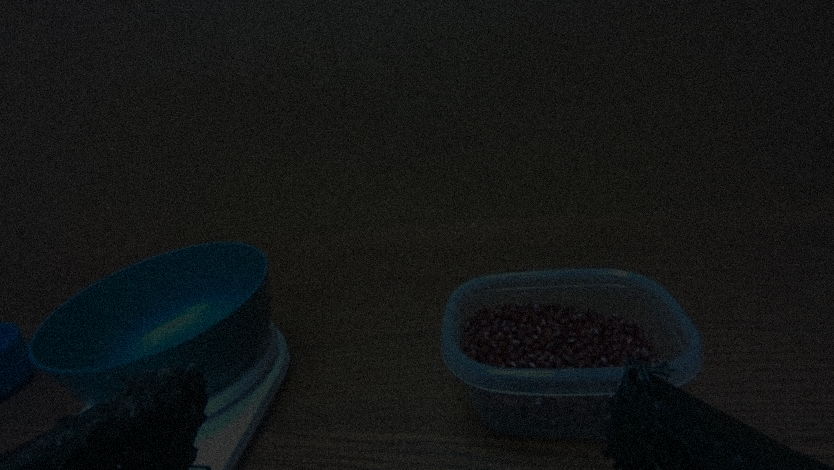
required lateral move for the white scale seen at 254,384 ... left
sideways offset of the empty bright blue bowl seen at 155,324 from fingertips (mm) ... 240 to the left
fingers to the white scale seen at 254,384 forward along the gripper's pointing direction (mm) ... 180
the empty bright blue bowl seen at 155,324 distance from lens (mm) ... 387
